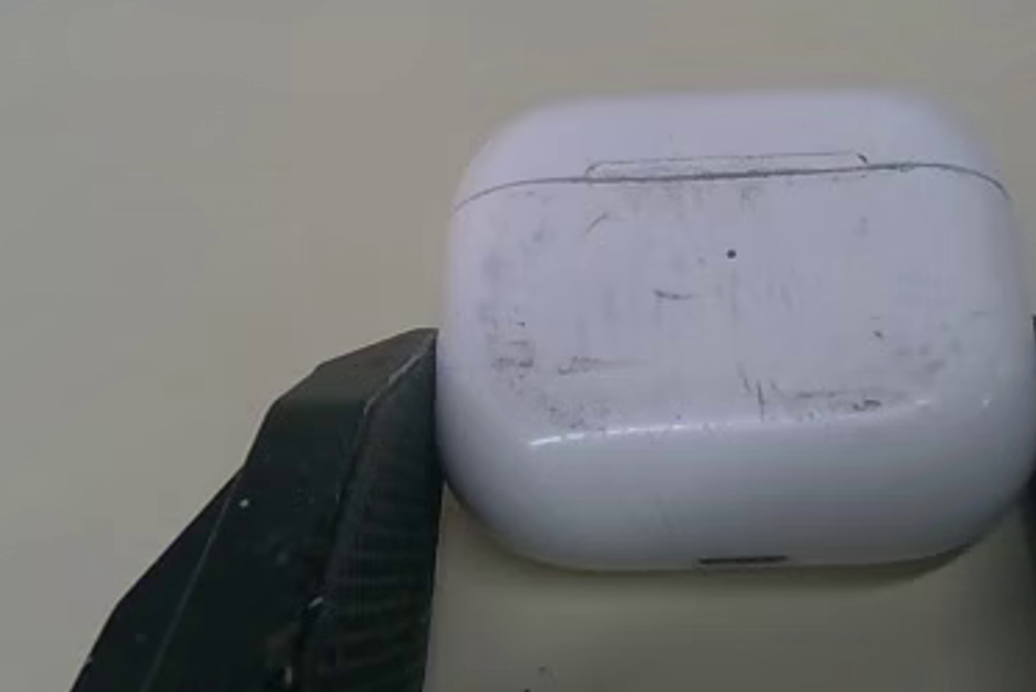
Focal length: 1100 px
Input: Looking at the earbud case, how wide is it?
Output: roughly 4.9 centimeters
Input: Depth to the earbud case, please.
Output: roughly 8.7 centimeters
